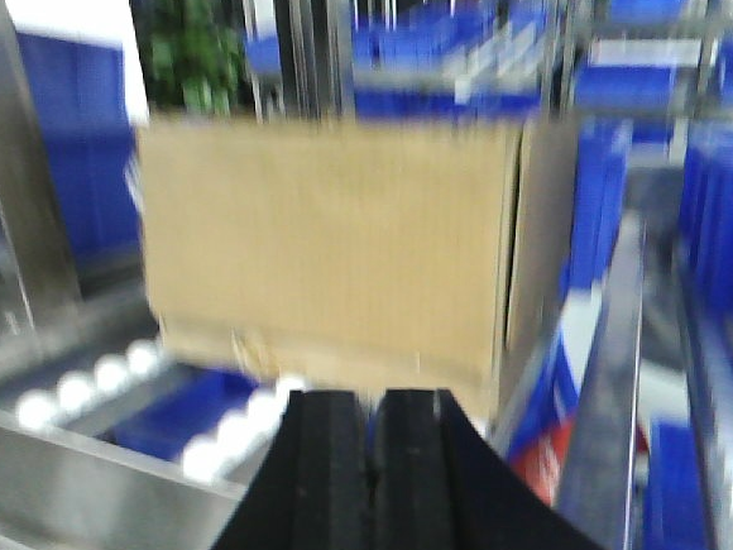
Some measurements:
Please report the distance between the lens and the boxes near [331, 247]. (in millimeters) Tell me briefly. It's 423 millimeters away.
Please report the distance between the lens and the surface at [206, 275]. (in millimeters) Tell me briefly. It's 477 millimeters away.
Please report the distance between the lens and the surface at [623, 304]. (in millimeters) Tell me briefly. It's 564 millimeters away.
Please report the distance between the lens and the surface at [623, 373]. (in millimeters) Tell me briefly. It's 437 millimeters away.
